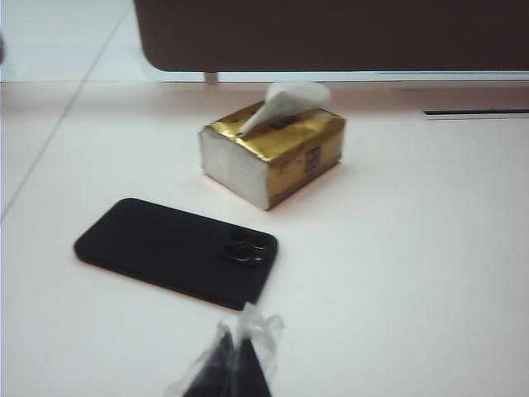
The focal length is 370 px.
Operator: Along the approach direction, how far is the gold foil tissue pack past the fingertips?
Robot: It's 26.5 cm.
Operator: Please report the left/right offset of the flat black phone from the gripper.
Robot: For the flat black phone: 7.3 cm to the left.
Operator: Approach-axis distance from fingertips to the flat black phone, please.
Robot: 19.1 cm more.
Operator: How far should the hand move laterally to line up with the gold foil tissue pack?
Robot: 0.8 cm to the right, roughly.
